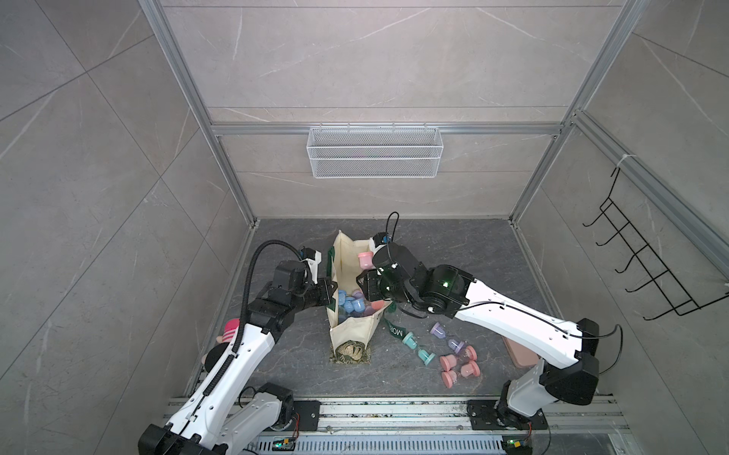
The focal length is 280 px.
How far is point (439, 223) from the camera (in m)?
1.221
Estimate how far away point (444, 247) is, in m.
1.135
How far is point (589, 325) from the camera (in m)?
0.434
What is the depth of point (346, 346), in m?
0.830
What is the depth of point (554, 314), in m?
0.994
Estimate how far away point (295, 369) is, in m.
0.832
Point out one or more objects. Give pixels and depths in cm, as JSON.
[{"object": "aluminium base rail", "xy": [477, 419], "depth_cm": 74.3}]
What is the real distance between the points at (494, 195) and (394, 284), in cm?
85.7
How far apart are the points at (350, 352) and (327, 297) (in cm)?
26.3
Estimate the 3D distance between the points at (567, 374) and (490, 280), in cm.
64.3
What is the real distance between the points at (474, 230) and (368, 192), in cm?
49.0
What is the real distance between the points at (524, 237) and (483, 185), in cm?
32.7
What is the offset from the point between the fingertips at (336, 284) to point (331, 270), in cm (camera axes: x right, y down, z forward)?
-2.3, -3.7, 4.6
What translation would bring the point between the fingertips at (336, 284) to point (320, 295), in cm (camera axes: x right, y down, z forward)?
-2.8, 1.2, -9.9
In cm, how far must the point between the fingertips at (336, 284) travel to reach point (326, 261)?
10.5
